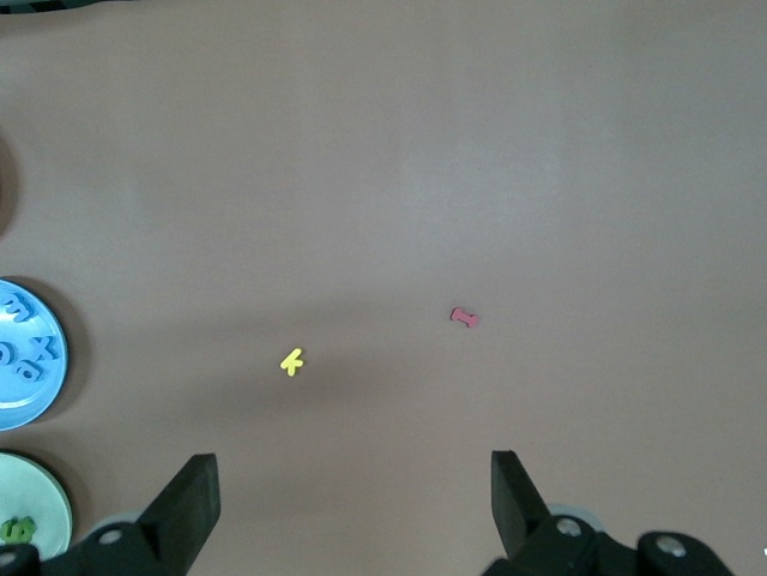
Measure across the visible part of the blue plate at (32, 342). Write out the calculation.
Real span ≈ 16.1 cm
Edge pixels: (33, 295), (33, 419)
Apparent span = 419 - 295 = 124 px
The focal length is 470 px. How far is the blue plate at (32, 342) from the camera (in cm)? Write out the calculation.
Depth = focal length × real span / apparent span = 470 × 16.1 / 124 = 61.0 cm
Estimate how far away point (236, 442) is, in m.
0.617
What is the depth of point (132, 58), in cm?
57.3
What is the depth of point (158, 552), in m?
0.112
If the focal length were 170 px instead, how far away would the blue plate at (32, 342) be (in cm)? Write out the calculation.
Depth = focal length × real span / apparent span = 170 × 16.1 / 124 = 22.1 cm
